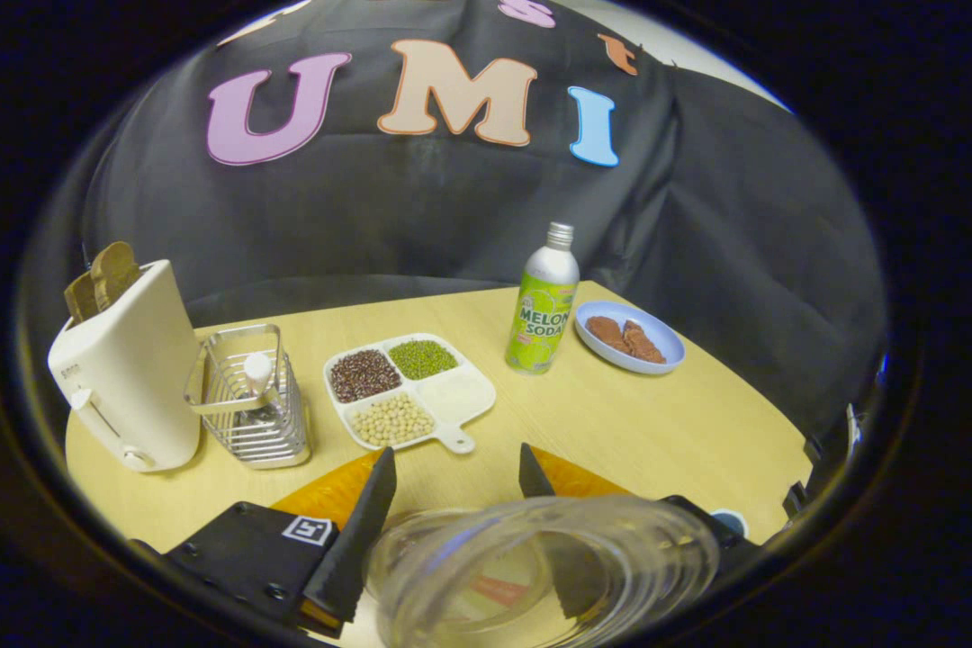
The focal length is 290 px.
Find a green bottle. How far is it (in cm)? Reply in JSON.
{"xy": [549, 282], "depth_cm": 26.8}
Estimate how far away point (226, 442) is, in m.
0.150
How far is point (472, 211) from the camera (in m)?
0.569
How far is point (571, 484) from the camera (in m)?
0.099
